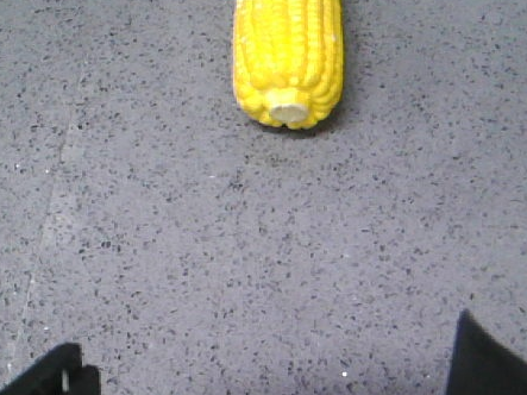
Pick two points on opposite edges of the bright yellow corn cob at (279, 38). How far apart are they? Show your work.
Real span ≈ 5.0 cm
Endpoints: (233, 38), (342, 38)
Apparent span = 342 - 233 = 109 px
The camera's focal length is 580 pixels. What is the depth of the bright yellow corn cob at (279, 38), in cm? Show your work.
Depth = focal length * real span / apparent span = 580 * 5.0 / 109 = 26.6 cm
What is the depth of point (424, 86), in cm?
30.1
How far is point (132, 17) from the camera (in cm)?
32.4
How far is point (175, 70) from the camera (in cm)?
30.7
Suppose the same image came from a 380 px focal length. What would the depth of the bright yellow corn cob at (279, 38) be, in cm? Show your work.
Depth = focal length * real span / apparent span = 380 * 5.0 / 109 = 17.4 cm
